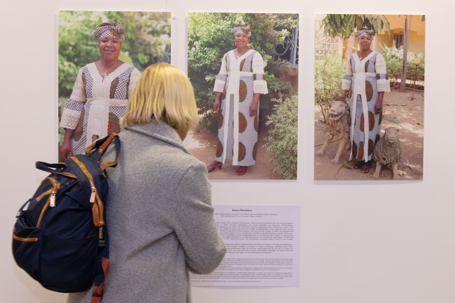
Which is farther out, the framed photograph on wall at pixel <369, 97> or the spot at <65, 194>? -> framed photograph on wall at pixel <369, 97>
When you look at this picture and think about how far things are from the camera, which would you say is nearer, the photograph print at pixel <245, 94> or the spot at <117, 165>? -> spot at <117, 165>
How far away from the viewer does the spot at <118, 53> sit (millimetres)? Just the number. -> 1658
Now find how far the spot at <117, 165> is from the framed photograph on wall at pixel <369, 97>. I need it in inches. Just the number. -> 38.3
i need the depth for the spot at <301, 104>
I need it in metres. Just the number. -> 1.689
